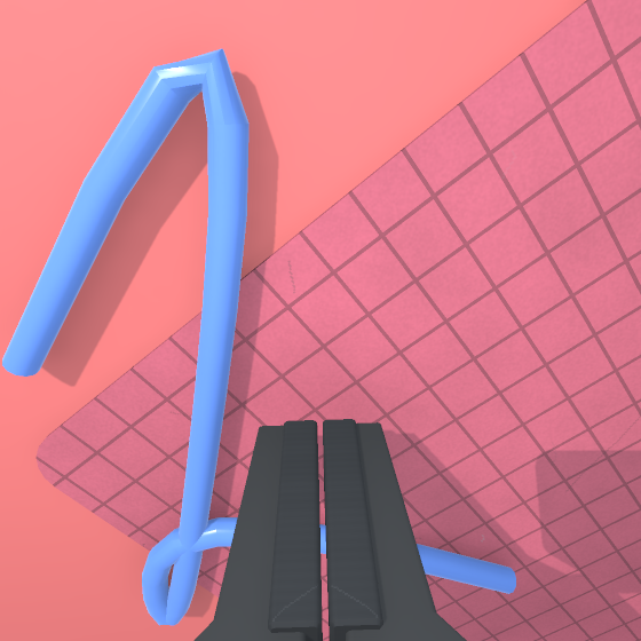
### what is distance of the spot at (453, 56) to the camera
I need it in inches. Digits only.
2.9

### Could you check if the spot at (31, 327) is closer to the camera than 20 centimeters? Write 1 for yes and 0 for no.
1

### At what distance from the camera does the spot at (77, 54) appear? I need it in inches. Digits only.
2.8

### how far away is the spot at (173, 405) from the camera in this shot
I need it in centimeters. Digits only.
10.1

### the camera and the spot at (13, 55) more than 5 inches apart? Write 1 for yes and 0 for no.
0

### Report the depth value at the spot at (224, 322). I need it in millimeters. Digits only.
85

